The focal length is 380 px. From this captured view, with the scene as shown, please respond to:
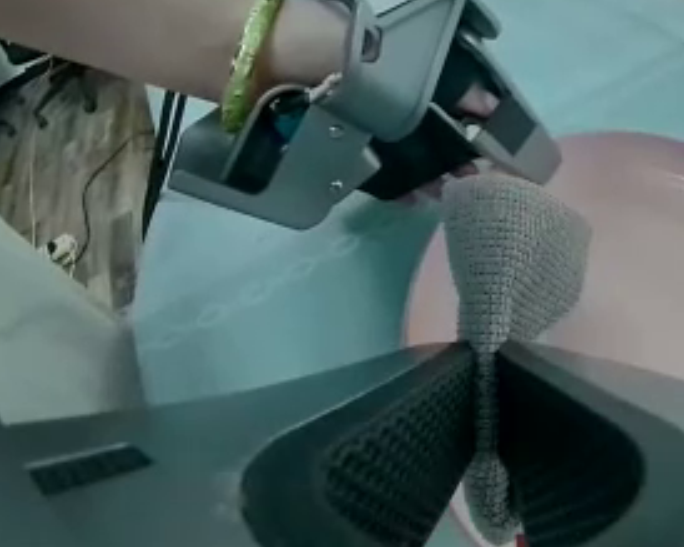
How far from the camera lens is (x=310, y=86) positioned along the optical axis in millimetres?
133

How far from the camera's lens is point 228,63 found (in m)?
0.14

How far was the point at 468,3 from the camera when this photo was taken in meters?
0.10

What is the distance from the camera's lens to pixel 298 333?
0.690 ft

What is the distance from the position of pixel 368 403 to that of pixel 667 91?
1.155 ft

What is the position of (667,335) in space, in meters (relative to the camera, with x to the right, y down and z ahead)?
(0.158, 0.044, 0.150)

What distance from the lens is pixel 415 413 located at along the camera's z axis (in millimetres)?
86

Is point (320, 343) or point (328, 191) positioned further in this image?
point (320, 343)

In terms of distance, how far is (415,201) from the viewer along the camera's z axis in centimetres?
21.8

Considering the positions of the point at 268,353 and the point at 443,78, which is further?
the point at 268,353

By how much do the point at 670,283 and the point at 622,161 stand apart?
0.270ft

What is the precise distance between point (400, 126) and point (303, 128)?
0.04 m

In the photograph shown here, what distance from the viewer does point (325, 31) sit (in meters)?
0.12

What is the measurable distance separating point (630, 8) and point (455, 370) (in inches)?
19.47

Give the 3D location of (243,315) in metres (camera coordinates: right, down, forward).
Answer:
(-0.053, 0.024, 0.222)

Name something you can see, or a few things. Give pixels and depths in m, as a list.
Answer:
- grey knitted cloth (508, 251): 0.105 m

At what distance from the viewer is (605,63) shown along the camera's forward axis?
0.25m

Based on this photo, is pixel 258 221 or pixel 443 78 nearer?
pixel 443 78
